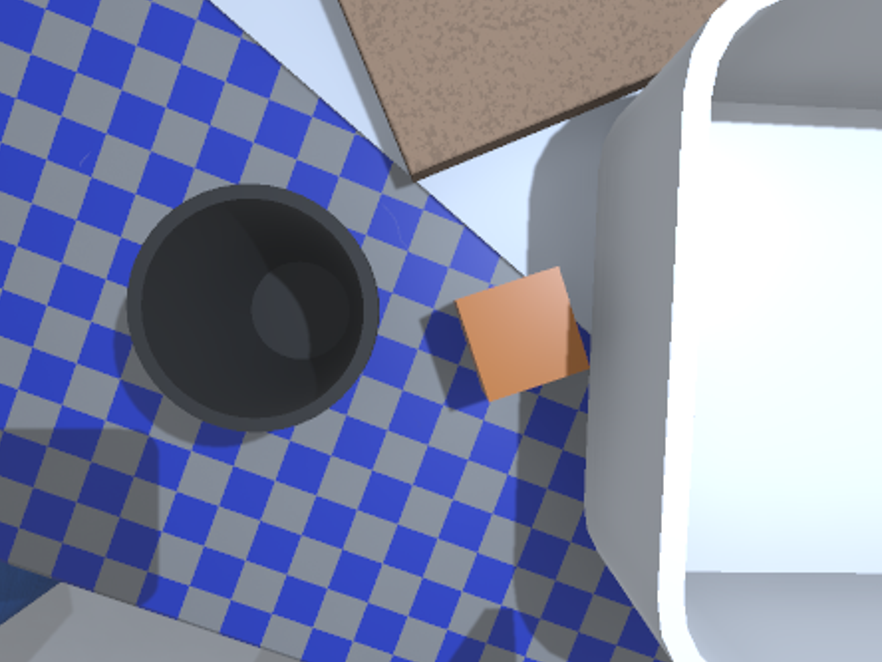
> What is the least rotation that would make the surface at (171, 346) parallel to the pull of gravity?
5 deg
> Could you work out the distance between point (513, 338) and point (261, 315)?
0.08 meters
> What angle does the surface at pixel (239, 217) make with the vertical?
6 deg
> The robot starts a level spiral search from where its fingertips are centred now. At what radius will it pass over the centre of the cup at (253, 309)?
0.08 meters
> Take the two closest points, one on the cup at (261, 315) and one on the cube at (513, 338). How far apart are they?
0.02 meters
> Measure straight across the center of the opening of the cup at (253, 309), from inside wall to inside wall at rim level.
0.05 meters
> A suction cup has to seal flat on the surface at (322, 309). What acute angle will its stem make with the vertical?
0 deg
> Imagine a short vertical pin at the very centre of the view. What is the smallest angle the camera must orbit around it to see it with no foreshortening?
89 deg
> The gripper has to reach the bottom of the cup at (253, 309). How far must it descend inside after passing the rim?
0.06 meters
